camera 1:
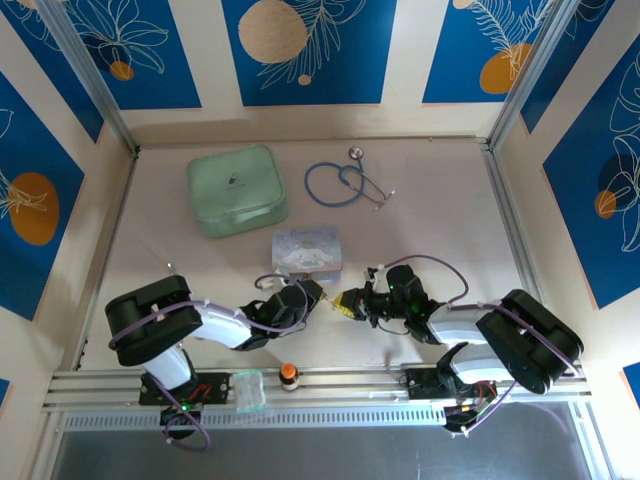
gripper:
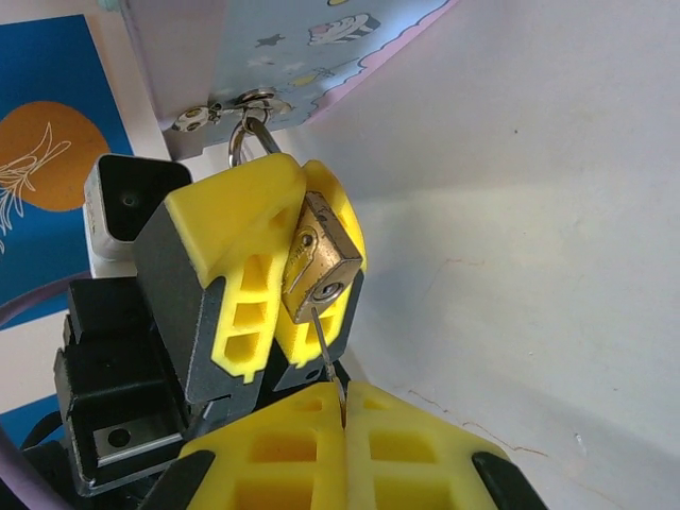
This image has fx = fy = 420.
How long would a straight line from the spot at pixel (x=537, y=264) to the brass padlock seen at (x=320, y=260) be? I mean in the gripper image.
Around 0.054 m.
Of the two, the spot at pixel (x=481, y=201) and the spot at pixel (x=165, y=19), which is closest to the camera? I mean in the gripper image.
The spot at pixel (x=165, y=19).
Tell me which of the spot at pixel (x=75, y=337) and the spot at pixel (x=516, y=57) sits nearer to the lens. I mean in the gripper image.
The spot at pixel (x=516, y=57).
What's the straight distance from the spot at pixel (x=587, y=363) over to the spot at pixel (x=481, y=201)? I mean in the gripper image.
Around 0.047 m.
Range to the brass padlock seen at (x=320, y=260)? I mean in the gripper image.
Around 0.109 m.
